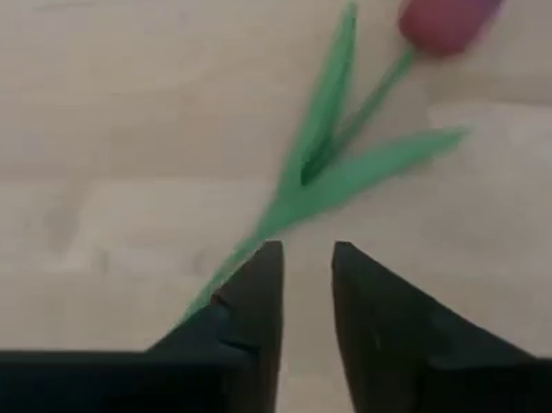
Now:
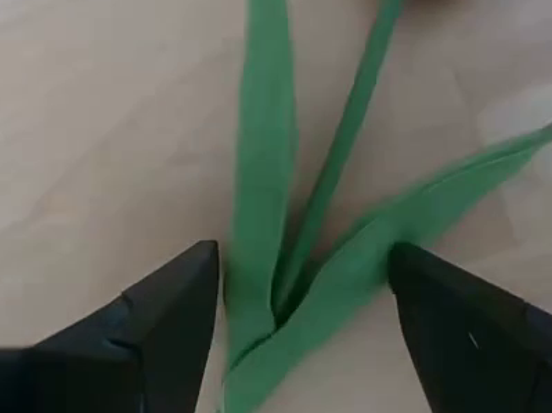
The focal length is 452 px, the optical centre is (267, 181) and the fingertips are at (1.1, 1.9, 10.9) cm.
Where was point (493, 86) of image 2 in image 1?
[447, 96]
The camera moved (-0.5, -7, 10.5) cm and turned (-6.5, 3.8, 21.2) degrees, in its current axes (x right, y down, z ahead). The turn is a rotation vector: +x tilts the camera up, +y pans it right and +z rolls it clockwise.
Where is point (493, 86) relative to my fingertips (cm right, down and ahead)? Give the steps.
Same point in image 1: (447, 96)
Lens distortion: small
Corrected for the turn = (447, 96) rotated by (6.5, -3.8, -21.2) degrees = (367, -10)
Parallax in x = 367 - 493 = -126 px
Pixels from centre = 367 - 267 = 100 px
Depth = (focal length × move right - pixels from centre × move ahead) / parallax = (452 × (-0.5) - 100 × 10.5) / (-126) = (-226 - 1050) / (-126) = -1276 / (-126) = 10.1 cm
Right of the camera = (x - centre x) × depth / focal length = (493 - 267) × 10.1 / 452 = 5.0 cm
Down from the camera = (y - centre y) × depth / focal length = (86 - 181) × 10.1 / 452 = -2.1 cm
From the fingertips = (right, down, depth) - fingertips = (5.0, -2.1, 10.1) - (1.1, 1.9, 10.9) = (3.9, -4.0, -0.8) cm
Would closing now pinch that exact spot? no
